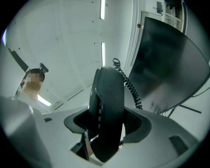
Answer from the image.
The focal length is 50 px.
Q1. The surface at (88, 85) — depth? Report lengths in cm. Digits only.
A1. 344.3

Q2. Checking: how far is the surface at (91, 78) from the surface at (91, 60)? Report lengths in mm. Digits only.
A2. 1216

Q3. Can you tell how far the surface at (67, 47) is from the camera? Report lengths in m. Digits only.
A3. 1.335

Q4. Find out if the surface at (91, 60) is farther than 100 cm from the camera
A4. yes

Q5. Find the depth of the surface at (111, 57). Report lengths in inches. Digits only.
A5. 140.3

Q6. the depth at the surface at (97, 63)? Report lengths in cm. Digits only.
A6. 307.9

